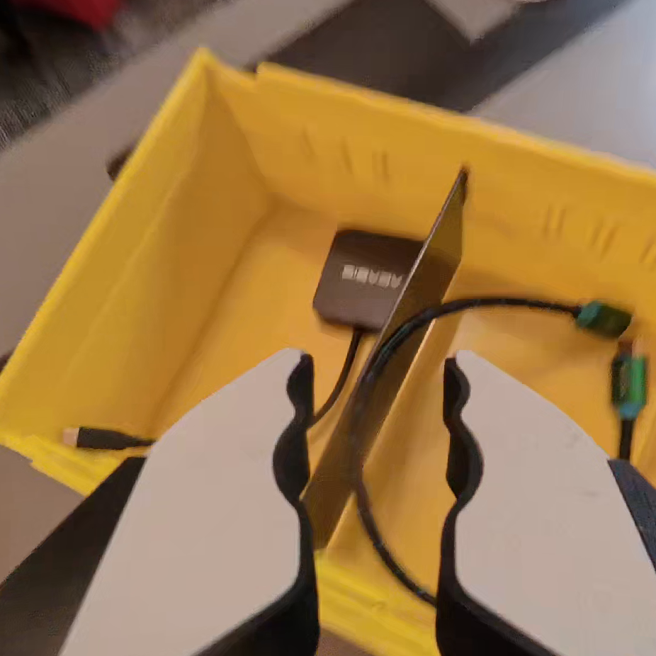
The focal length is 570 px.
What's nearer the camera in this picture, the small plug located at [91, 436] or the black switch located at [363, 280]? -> The small plug
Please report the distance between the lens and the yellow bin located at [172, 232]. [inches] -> 12.6 in
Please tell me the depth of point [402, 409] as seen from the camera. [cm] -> 31.7 cm
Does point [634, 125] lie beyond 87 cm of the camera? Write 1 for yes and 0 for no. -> 0
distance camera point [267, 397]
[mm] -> 108 mm
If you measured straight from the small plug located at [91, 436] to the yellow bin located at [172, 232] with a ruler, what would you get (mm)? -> 114 mm
